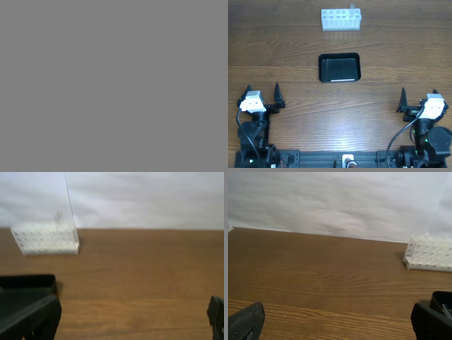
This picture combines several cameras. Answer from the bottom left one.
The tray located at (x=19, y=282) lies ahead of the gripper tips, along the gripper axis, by 22.7 centimeters.
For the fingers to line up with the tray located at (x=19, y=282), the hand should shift 29.1 centimeters left.
